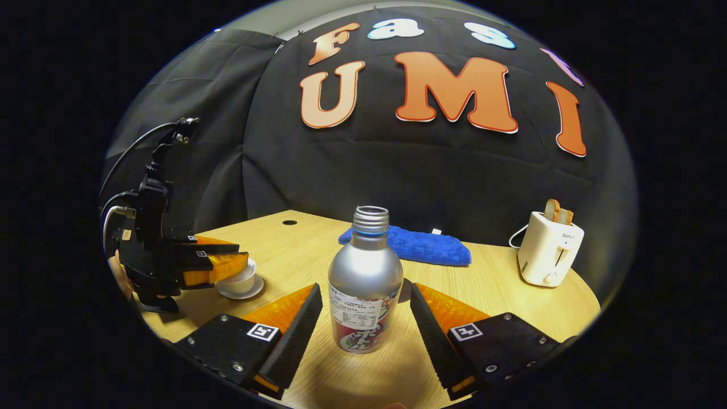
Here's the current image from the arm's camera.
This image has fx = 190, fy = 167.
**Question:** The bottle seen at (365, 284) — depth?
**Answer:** 10.4 cm

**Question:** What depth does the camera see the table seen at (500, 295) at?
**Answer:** 22.7 cm

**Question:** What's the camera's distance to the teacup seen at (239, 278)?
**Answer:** 19.3 cm

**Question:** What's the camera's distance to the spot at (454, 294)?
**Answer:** 25.3 cm

